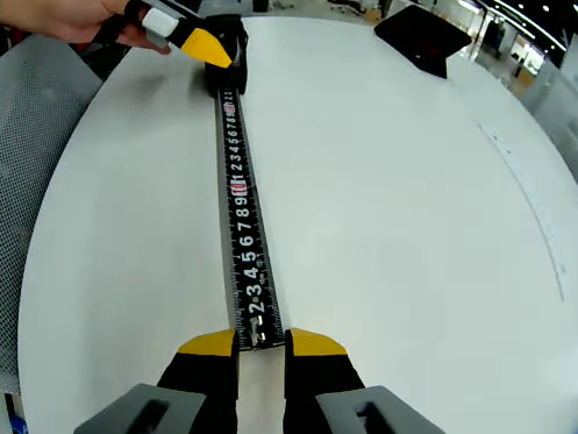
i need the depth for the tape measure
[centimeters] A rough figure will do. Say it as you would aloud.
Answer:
twelve centimetres
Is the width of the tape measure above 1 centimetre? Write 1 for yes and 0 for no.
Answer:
1
